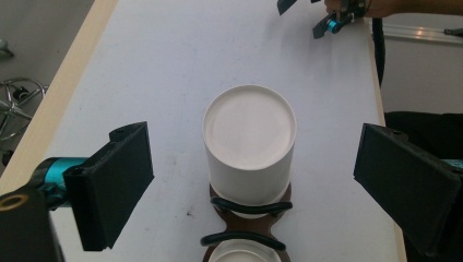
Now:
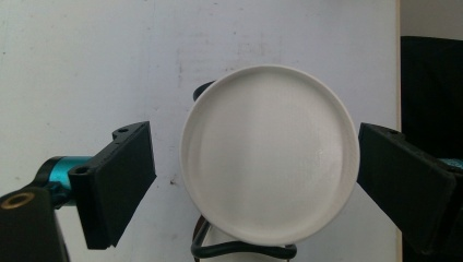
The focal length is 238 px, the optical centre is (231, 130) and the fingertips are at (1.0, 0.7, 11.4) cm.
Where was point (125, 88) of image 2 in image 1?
[160, 136]
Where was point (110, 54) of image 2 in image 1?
[154, 111]
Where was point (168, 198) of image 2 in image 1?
[184, 227]
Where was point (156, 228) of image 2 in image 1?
[170, 256]
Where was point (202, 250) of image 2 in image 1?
[209, 237]
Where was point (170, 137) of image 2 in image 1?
[191, 174]
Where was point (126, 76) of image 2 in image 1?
[162, 127]
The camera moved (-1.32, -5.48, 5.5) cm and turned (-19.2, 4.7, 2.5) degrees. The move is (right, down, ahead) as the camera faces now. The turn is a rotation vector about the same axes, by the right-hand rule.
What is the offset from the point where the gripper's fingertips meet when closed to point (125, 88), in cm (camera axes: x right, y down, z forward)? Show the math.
Match in image 1: (160, 136)
Lens distortion: small
Without the rotation = (160, 136) rotated by (19.2, -4.7, -2.5) degrees = (132, 57)
Disparity in y = 57 - 88 = -31 px
Pixels from centre = 57 - 130 = -73 px
Depth = (focal length × move down - pixels from centre × move ahead) / disparity = (238 × (-5.48) - (-73) × 5.5) / (-31) = (-1304.24 - (-401.5)) / (-31) = -902.74 / (-31) = 29.1 cm
Right of the camera ≈ -13.1 cm
Down from the camera ≈ -5.2 cm
From the fingertips = (right, down, depth) - fingertips = (-13.1, -5.2, 29.1) - (1.0, 0.7, 11.4) = (-14.1, -5.9, 17.7) cm
Between the fingers? no
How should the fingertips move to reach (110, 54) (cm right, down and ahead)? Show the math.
Match in image 1: (154, 111)
Lens distortion: small
Without the rotation = (154, 111) rotated by (19.2, -4.7, -2.5) degrees = (121, 28)
Disparity in y = 28 - 54 = -26 px
Pixels from centre = 28 - 130 = -102 px
Depth = (focal length × move down - pixels from centre × move ahead) / disparity = (238 × (-5.48) - (-102) × 5.5) / (-26) = (-1304.24 - (-561)) / (-26) = -743.24 / (-26) = 28.6 cm
Right of the camera ≈ -14.7 cm
Down from the camera ≈ -9.4 cm
From the fingertips = (right, down, depth) - fingertips = (-14.7, -9.4, 28.6) - (1.0, 0.7, 11.4) = (-15.7, -10.1, 17.2) cm
Between the fingers? no
